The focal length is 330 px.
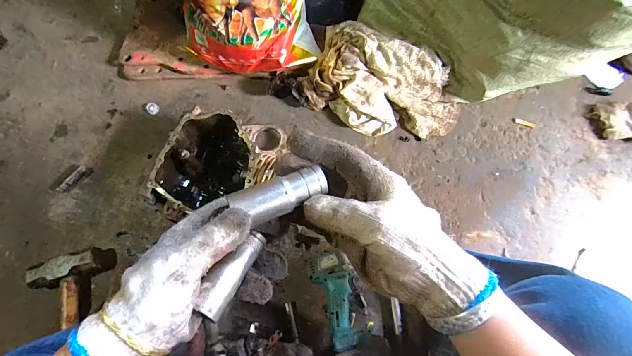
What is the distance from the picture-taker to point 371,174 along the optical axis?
0.258m

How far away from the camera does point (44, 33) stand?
3.300 feet

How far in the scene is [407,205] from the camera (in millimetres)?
243

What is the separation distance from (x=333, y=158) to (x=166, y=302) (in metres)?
0.163

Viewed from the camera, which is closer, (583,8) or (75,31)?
(583,8)

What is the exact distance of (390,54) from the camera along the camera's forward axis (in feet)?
2.496

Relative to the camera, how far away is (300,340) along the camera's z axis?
0.654 metres

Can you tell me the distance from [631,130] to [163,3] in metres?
1.196

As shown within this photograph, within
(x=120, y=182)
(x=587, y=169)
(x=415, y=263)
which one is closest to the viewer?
(x=415, y=263)

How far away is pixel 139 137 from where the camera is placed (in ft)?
2.840

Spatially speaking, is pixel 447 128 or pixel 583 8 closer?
pixel 583 8

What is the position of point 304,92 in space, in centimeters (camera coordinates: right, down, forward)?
(-3.0, -21.8, 83.0)

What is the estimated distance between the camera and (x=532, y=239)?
0.689m

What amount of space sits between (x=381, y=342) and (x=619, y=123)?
0.718 m

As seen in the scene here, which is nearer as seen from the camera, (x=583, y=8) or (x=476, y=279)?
(x=476, y=279)

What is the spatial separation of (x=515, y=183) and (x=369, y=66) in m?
0.428

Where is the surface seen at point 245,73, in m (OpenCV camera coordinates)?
(-0.191, -0.282, 0.874)

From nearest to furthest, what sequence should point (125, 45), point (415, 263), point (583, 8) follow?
point (415, 263) < point (583, 8) < point (125, 45)

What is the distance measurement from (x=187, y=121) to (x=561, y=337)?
0.714 m

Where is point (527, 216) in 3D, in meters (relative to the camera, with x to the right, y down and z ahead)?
(0.462, 0.084, 0.709)

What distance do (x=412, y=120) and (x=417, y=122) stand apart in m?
0.013

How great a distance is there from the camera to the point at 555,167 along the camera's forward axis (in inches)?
29.02

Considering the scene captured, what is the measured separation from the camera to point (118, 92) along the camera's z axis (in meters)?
0.915
